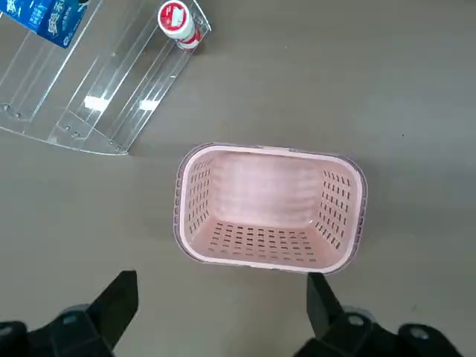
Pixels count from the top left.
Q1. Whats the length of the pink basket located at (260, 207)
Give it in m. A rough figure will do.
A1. About 0.30m.

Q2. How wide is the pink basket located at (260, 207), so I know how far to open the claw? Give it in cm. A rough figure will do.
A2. About 20cm.

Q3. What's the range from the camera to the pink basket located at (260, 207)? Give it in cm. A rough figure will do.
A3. About 63cm.

